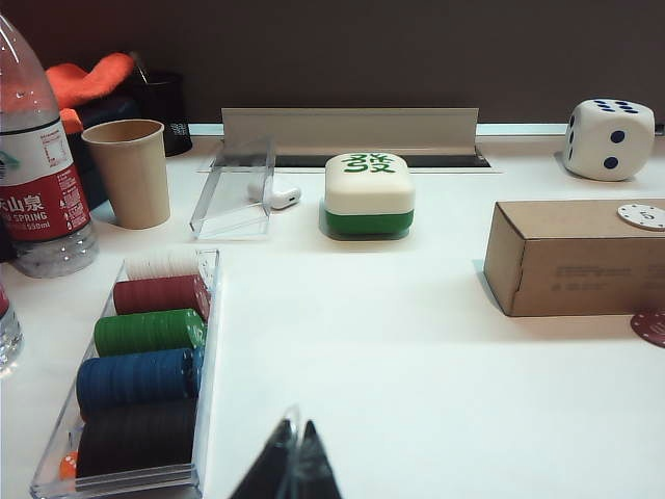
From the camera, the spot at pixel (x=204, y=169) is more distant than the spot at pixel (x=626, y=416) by 34.5 centimeters.
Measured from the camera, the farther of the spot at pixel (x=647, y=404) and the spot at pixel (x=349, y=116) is the spot at pixel (x=349, y=116).
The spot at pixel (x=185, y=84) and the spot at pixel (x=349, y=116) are 25.0 centimeters apart.
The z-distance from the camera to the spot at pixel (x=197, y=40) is 66.9 centimeters.
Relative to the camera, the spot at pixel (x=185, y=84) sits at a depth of 70.3 centimeters.
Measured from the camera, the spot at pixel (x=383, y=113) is 67.5 centimeters away.
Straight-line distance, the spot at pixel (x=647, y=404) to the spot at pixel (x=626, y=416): 1.9 centimeters.
